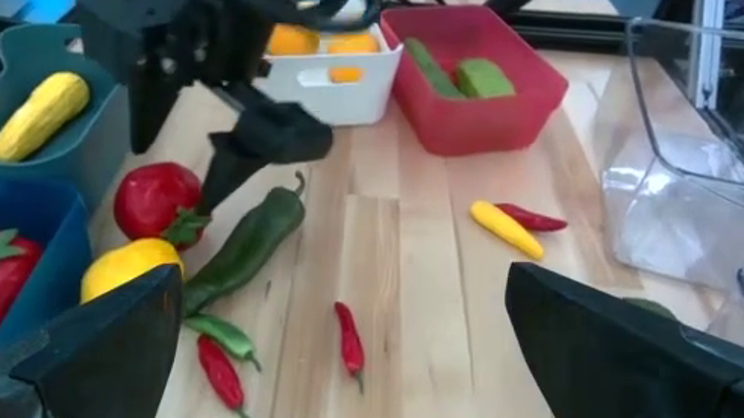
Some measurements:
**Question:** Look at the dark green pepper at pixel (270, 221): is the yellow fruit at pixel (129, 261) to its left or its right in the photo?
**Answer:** left

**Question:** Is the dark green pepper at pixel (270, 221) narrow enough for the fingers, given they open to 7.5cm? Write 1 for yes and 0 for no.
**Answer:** 1

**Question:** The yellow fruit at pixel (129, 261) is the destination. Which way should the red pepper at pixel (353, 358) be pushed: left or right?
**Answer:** left

